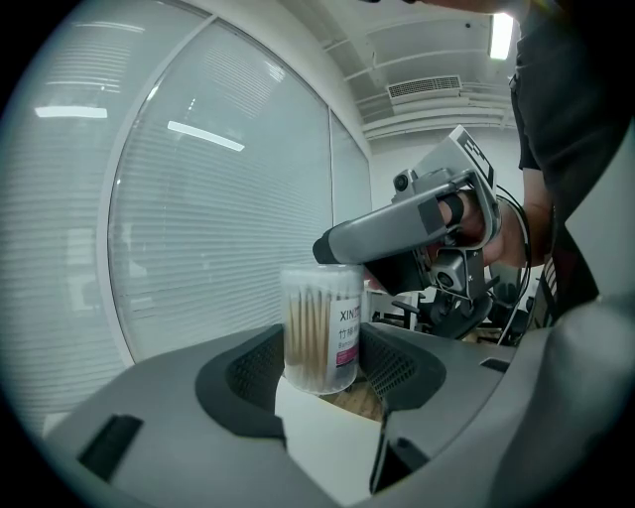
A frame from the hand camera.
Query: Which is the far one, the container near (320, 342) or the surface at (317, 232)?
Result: surface at (317, 232)
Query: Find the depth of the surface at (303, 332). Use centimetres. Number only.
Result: 7.8
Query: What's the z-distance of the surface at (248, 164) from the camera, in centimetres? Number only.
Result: 48.0
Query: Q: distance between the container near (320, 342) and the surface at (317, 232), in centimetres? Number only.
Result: 79.5
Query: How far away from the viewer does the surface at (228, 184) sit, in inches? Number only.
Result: 16.9
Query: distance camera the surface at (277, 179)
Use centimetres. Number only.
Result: 59.6
